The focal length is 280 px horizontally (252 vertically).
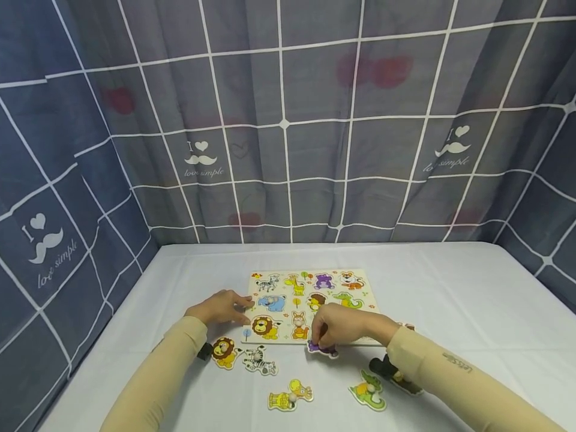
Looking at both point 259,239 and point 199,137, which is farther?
point 259,239

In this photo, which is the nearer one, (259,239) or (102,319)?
(102,319)

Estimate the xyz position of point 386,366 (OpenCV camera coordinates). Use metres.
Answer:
(0.159, 0.275, 0.479)

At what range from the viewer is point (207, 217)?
823 millimetres

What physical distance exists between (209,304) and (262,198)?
0.363 meters

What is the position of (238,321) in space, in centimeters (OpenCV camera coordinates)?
(-11.1, 25.9, 60.2)

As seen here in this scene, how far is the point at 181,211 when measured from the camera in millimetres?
813

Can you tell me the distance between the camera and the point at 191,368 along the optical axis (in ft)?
1.686

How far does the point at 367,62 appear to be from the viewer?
595mm

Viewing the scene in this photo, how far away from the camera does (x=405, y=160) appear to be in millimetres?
698

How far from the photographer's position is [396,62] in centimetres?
59.5

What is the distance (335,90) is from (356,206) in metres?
0.331

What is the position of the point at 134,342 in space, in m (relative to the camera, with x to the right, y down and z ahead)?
(-0.331, 0.305, 0.566)

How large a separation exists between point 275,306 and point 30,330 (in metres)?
0.453

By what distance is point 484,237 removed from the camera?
0.863 metres

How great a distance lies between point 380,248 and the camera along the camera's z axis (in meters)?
0.848

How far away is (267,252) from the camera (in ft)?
2.755

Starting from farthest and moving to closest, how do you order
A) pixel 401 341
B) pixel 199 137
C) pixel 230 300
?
pixel 199 137, pixel 230 300, pixel 401 341

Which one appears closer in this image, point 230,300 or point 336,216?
point 230,300

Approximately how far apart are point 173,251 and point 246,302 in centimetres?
36.4

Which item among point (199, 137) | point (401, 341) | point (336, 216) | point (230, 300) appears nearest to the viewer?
point (401, 341)

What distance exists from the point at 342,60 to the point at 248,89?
202mm

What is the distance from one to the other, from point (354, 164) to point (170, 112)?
0.470m
